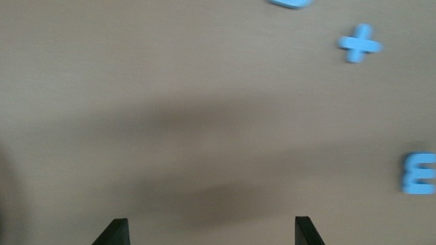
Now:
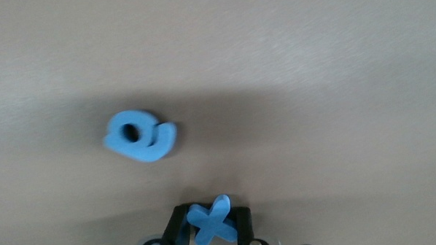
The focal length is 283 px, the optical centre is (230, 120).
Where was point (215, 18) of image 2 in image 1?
out of view
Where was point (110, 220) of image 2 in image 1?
[270, 56]
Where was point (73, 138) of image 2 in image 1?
out of view
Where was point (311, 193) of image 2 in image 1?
[407, 19]
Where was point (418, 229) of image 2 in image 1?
out of view
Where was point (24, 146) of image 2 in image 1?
[207, 9]
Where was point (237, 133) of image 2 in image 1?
out of view
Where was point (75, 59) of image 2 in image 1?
out of view
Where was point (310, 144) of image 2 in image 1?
out of view
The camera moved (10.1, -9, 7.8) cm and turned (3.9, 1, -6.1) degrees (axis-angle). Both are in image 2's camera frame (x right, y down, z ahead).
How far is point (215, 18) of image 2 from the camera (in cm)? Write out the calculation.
In image 1: out of view, so can't triangulate
Depth ≈ 14.5 cm
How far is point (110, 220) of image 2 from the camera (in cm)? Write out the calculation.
In image 1: (270, 56)
Lens distortion: small
Corrected for the turn = (270, 56) rotated by (-3.9, -1, 6.1) degrees = (270, 80)
Disparity in x = 270 − 110 = 160 px
Pixels from centre = 270 − 230 = 40 px
Depth = (focal length × move right − pixels from centre × move ahead) ÷ disparity = (283 × 10.1 − 40 × 7.8) ÷ 160 = (2858.3 − 312) ÷ 160 = 2546.3 ÷ 160 = 15.9 cm
